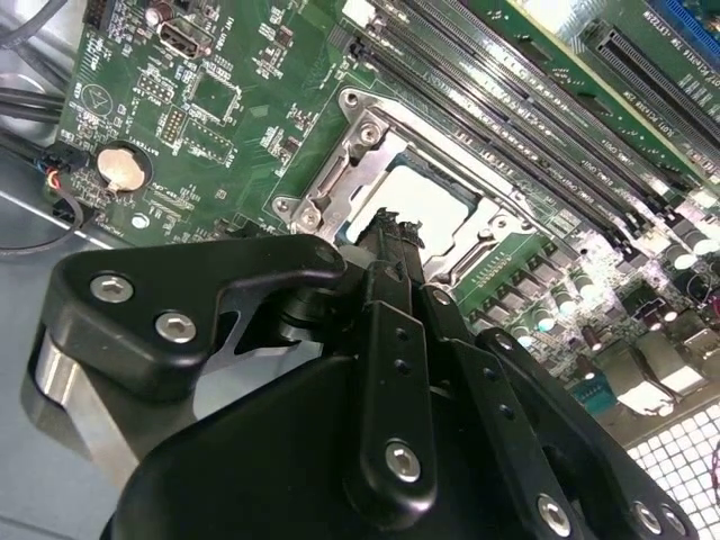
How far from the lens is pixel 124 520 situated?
0.05 metres

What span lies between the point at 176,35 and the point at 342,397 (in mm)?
138

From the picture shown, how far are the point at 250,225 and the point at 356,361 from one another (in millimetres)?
133

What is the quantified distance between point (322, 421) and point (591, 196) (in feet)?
0.54

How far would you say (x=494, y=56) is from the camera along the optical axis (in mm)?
157

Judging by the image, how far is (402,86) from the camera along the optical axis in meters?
0.17

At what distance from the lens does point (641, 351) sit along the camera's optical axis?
22.6cm

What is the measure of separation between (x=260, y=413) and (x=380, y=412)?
0.061 feet

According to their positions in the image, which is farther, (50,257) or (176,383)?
(50,257)

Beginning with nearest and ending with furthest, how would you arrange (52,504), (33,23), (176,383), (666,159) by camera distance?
(176,383) → (52,504) → (666,159) → (33,23)

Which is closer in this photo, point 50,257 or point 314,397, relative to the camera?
point 314,397

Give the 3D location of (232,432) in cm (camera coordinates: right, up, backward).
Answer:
(-1.8, -2.3, -6.3)

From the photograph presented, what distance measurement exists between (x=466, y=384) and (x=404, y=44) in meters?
0.12

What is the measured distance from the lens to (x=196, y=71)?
170 mm

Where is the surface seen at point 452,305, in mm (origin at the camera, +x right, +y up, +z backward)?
(26, -10, -124)

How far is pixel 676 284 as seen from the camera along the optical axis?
20.9 cm

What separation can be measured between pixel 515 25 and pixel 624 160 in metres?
0.08

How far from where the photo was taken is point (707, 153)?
169 millimetres

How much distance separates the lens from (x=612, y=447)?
0.09 meters

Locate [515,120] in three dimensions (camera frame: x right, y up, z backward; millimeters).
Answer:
(61, 56, -170)

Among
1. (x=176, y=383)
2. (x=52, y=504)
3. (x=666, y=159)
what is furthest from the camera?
(x=666, y=159)

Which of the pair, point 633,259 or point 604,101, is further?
point 633,259

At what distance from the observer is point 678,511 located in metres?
0.08
